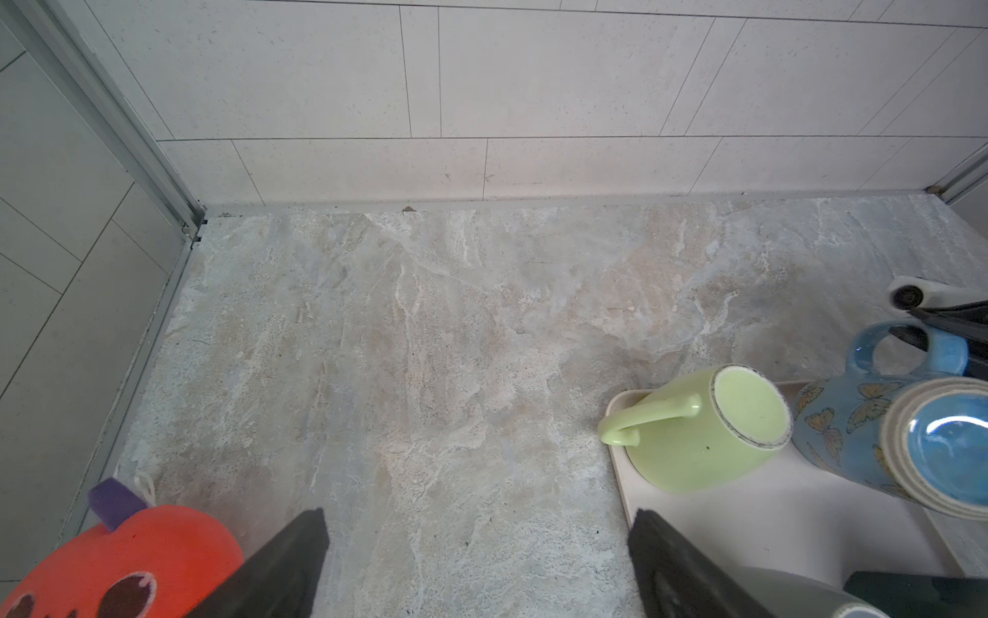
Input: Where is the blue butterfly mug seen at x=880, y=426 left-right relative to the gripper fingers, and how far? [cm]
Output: right 28.7
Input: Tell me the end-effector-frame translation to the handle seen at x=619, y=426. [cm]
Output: right 11.8 / down 10.3 / forward 15.3
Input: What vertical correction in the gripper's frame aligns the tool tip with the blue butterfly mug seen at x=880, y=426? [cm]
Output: down 7.7
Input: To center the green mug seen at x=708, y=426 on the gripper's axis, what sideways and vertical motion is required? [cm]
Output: right 16.3 / down 7.6
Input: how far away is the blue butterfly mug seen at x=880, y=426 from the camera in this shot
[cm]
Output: 24.2
